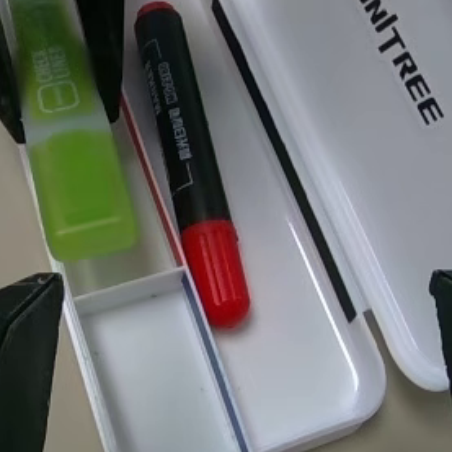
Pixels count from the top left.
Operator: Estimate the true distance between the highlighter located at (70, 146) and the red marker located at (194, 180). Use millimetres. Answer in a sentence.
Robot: The real-world distance between the highlighter located at (70, 146) and the red marker located at (194, 180) is approximately 44 millimetres.
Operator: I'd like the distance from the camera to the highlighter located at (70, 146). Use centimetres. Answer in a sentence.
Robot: The highlighter located at (70, 146) sits 19 centimetres from the camera.
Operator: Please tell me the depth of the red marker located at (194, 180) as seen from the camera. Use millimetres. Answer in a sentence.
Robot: The red marker located at (194, 180) is at a depth of 212 millimetres.
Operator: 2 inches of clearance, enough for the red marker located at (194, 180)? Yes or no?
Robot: Yes
